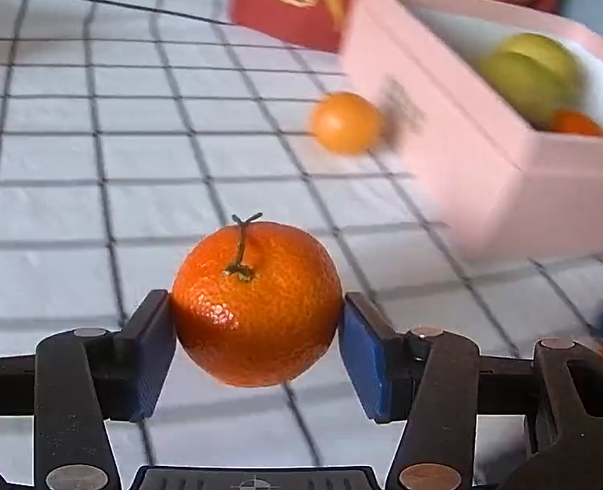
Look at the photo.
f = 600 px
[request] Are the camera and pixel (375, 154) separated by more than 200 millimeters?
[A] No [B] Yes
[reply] [B] Yes
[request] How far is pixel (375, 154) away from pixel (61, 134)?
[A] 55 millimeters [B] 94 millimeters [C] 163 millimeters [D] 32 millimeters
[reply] [C] 163 millimeters
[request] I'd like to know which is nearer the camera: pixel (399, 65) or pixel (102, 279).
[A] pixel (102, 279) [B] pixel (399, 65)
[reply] [A] pixel (102, 279)
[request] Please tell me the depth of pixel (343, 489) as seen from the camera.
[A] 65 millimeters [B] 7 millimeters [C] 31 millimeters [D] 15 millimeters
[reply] [A] 65 millimeters
